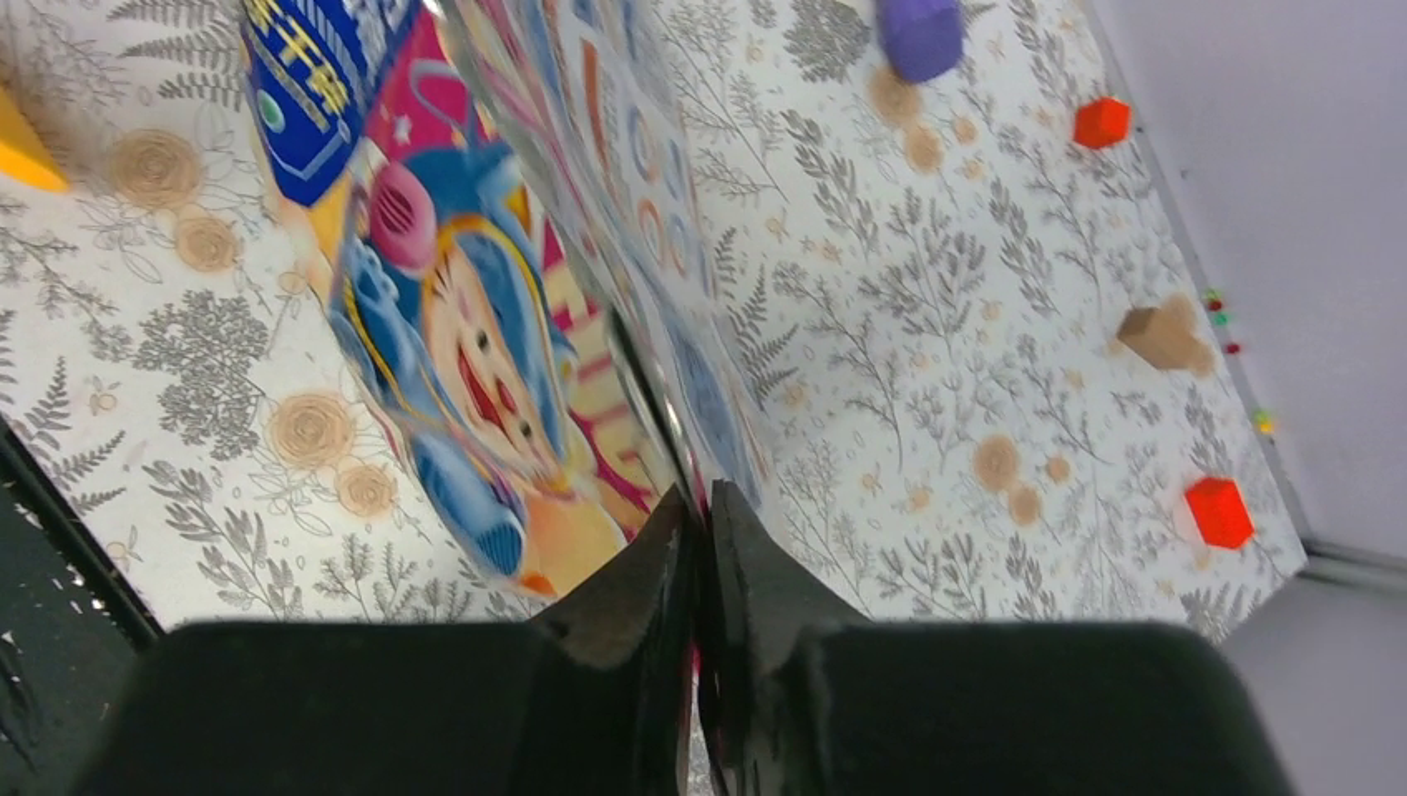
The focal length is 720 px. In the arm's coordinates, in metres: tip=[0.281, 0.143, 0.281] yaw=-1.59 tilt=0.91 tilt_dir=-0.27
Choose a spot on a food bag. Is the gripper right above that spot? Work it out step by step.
Food bag: at (485, 208)
Spot straight below the gripper: (564, 434)
Error right in the picture ~ -0.043 m
Error up in the picture ~ 0.066 m
Picture right, in the arm's axes = (cos(yaw), sin(yaw)) = (cos(-1.59), sin(-1.59)) = (-0.019, -1.000)
Picture up, in the arm's axes = (-sin(yaw), cos(yaw)) = (1.000, -0.019)
Move = error right * picture right + error up * picture up = -0.043 * (-0.019, -1.000) + 0.066 * (1.000, -0.019) = (0.067, 0.042) m
New position = tip + move = (0.281, 0.143) + (0.067, 0.042) = (0.348, 0.185) m
Length of the move = sqrt(0.067**2 + 0.042**2) = 0.079 m
Lined up (within 0.02 m)? 0.079 >= 0.02, so no
